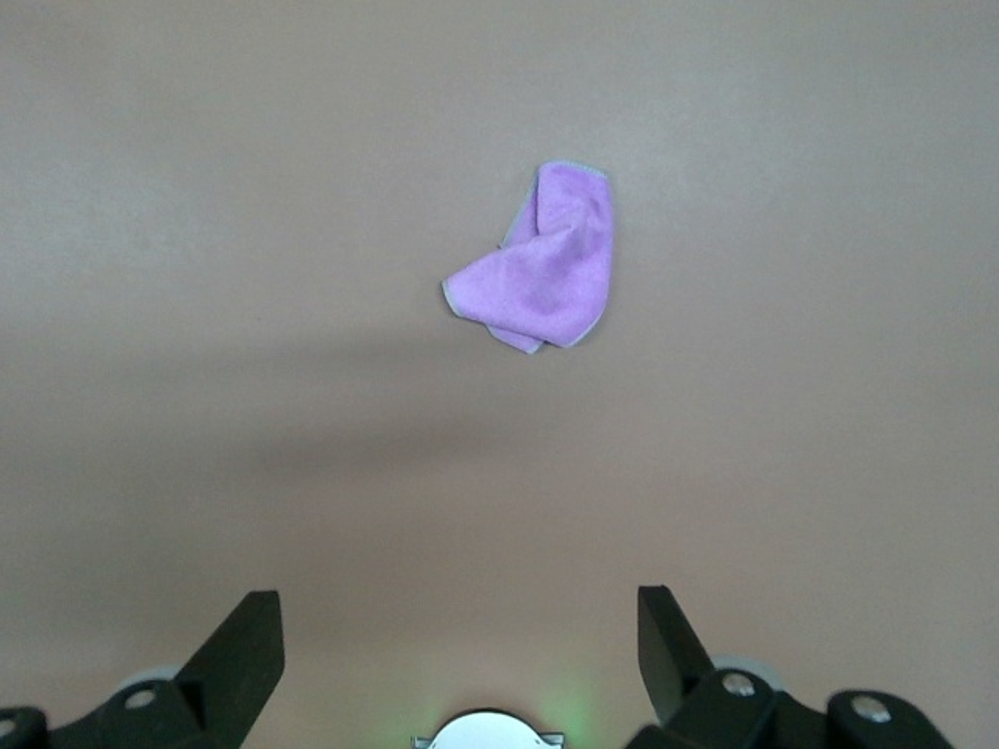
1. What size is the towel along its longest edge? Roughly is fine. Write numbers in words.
One hundred seventy-nine millimetres.
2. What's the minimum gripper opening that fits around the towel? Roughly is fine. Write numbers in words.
One hundred twenty-three millimetres.
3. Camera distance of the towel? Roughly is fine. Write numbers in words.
Five hundred ninety-two millimetres.
